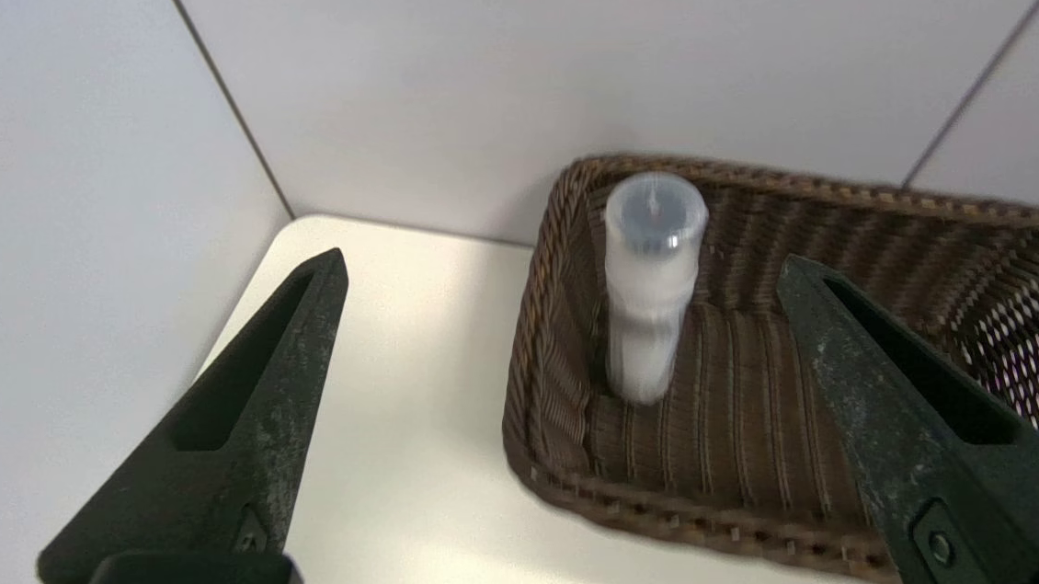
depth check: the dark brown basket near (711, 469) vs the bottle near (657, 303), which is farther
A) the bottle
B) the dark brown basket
B
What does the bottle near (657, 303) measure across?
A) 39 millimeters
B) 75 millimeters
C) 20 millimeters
A
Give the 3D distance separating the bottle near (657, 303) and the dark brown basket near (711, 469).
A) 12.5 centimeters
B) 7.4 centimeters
A
